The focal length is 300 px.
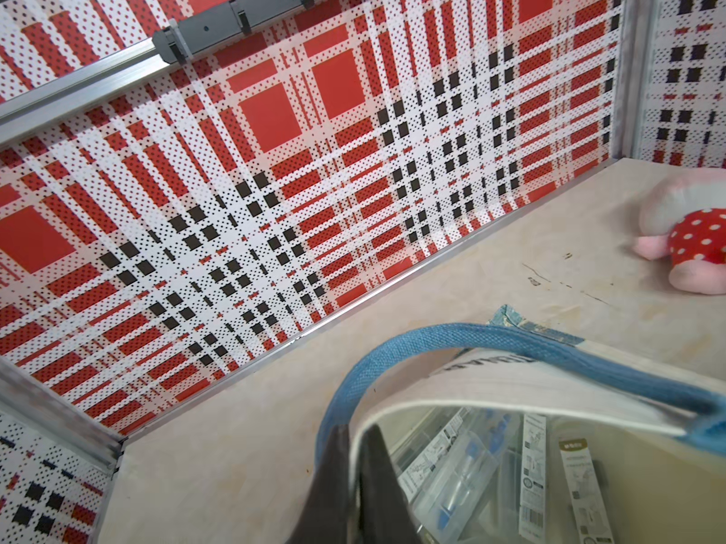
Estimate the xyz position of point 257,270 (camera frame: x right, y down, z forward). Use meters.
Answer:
(-0.195, -0.003, 0.557)

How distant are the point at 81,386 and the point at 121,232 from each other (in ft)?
0.950

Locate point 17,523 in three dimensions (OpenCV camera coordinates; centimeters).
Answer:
(-47.4, 32.3, 40.3)

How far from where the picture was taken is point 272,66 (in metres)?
0.424

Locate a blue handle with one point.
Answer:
[525, 344]

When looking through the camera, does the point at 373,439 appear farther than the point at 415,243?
No

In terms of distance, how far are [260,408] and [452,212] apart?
515mm

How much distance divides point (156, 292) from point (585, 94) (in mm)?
889

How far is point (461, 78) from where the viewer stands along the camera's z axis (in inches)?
21.05

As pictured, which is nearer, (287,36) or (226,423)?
(287,36)

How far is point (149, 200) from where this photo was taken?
0.440 m

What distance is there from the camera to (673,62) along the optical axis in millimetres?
580

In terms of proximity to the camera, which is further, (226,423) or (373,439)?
(226,423)

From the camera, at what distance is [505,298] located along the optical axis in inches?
19.60

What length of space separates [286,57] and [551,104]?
522 mm

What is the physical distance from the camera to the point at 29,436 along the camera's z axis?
454mm

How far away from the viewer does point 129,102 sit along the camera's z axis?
380 millimetres

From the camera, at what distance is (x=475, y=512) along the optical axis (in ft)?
0.924
